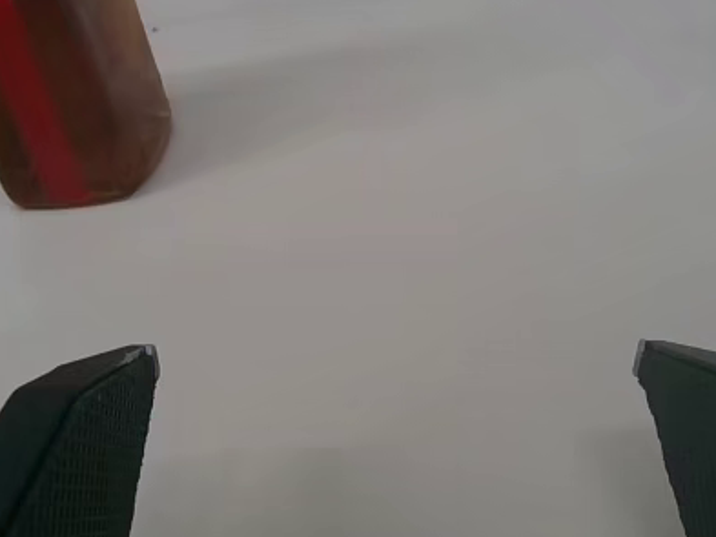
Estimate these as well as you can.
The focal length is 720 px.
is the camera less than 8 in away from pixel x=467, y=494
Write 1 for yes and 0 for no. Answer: 1
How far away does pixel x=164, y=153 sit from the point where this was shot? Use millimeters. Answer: Its depth is about 221 mm.
